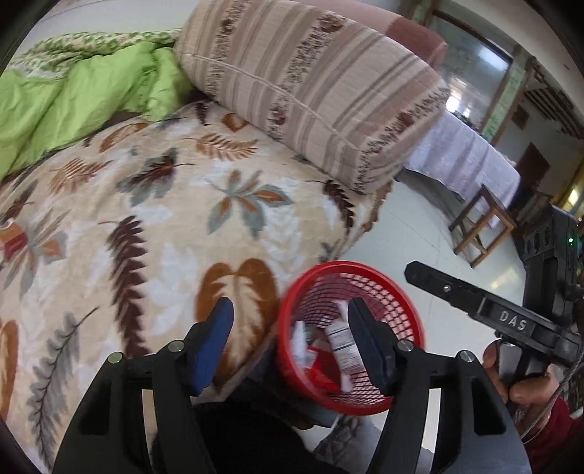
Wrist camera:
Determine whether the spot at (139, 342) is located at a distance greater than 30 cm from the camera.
no
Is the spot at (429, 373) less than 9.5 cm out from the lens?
yes
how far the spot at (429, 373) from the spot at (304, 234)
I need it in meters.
~0.294 m
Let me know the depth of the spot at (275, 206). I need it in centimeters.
~35.7 cm
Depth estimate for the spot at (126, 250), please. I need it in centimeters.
~22.6 cm
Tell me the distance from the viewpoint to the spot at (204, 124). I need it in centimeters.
~51.0 cm
